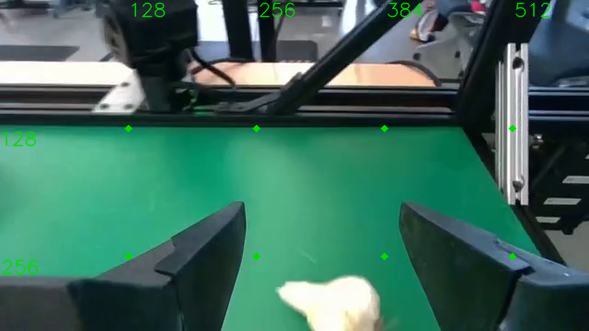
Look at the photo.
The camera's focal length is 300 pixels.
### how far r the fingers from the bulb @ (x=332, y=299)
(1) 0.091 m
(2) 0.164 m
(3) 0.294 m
(1)

